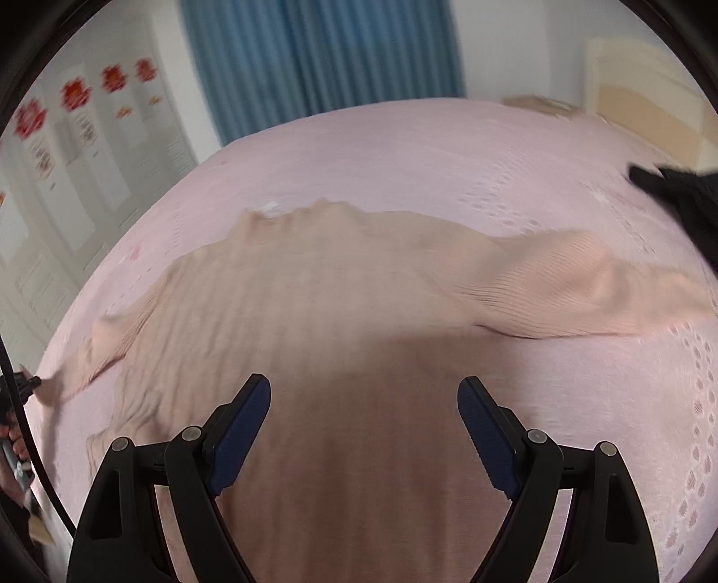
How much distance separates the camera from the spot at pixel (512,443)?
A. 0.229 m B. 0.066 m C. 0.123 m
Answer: B
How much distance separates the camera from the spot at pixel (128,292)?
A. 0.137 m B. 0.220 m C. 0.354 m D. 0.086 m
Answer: C
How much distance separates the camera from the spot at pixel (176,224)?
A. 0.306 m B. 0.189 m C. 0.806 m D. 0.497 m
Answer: D
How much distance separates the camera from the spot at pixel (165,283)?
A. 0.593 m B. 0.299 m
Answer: B
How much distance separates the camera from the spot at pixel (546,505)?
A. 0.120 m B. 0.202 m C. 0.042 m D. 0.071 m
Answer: C
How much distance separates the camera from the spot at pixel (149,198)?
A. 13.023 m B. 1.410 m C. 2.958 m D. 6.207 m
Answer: B
